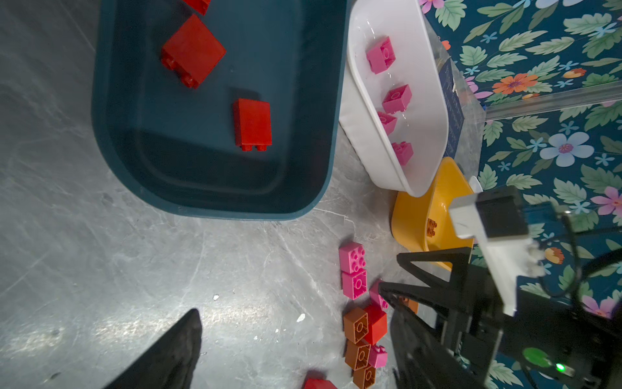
To grab the pink brick seen at <398, 98> from the side while staying clear of the red lego seen at <193, 52>, approach from its right or left side, camera's view? Format: JSON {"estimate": "right"}
Of the statements the red lego seen at <193, 52> is nearer or the pink brick seen at <398, 98> is nearer, regarding closeness to the lens, which one is an error? Format: JSON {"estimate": "the pink brick is nearer"}
If the robot grabbed at the view's centre and missed the yellow bin seen at <413, 209>, which way should the next attempt move, right or left? Format: JSON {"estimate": "right"}
Were the red lego seen at <193, 52> and the pink brick seen at <398, 98> swapped, would the camera then see the pink brick seen at <398, 98> to the right or left of the red lego seen at <193, 52>? Format: JSON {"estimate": "left"}
To stretch a string straight from the camera to one object, which needs the longer string, the red lego seen at <193, 52> or the pink brick seen at <398, 98>? Format: JSON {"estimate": "the pink brick"}
